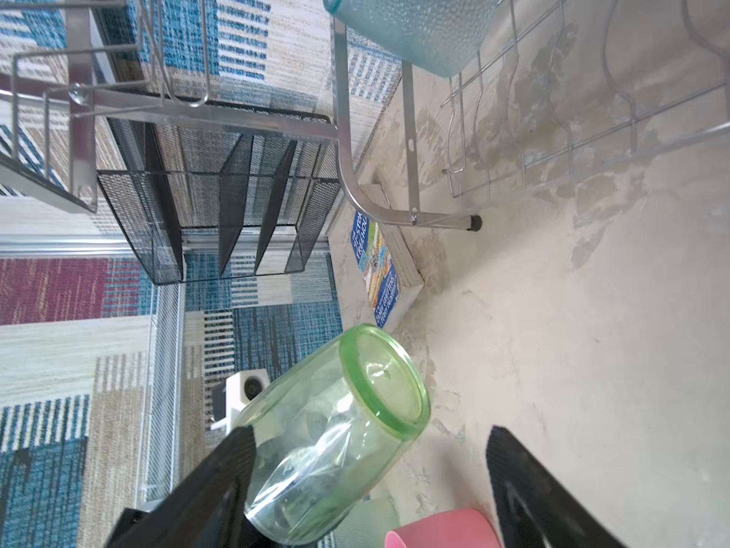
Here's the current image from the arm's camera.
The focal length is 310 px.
Input: Along the tool's up/down axis, how far is the pink cup at pixel (458, 528) from the gripper's pointing line?
Output: Down by 27.6 centimeters.
Input: How far to the side of the end effector does the pink cup at pixel (458, 528) lie?
Output: Right by 9.3 centimeters.
Input: Would the gripper still be short of the pink cup at pixel (458, 528) after advancing 6 centimeters in the direction it points?
Output: Yes.
Input: How far left or right should I steer the arm to line up with the book at pixel (391, 276)?
Output: Right by 3.4 centimeters.
Input: Project the fingertip-to-book at pixel (391, 276) vector onto the approach axis: how long is it?
Output: ~32.4 centimeters.
